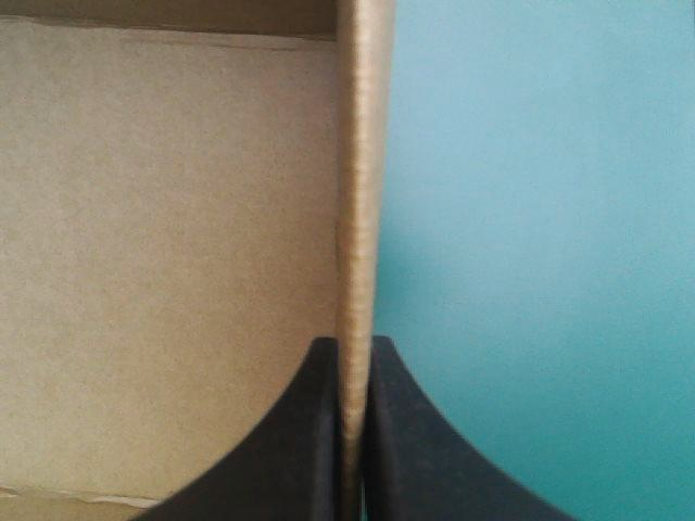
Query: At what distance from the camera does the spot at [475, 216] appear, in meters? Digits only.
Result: 0.224
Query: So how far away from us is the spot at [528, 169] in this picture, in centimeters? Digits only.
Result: 22.2
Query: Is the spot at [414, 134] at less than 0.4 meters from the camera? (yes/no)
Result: Yes.
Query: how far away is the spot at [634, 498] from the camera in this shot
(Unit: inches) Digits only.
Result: 9.2
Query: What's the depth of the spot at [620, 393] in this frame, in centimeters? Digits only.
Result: 22.9
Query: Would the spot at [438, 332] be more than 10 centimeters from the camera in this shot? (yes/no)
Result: Yes.
